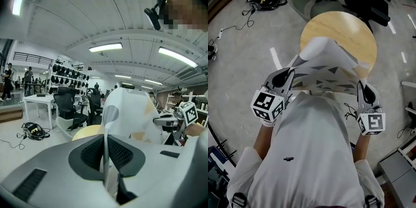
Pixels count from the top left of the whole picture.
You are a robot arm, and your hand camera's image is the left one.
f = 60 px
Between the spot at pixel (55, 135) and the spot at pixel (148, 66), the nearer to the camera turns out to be the spot at pixel (55, 135).
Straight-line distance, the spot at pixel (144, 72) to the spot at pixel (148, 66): 0.90 m.
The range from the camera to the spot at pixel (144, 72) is 3.13 m.
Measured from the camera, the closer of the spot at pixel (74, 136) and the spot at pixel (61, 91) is the spot at pixel (74, 136).
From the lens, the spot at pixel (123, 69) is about 3.77 m away.
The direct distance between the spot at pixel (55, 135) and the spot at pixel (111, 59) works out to 3.95 m.
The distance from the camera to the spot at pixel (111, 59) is 2.90 m.
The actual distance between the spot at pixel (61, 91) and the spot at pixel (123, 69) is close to 3.97 m.
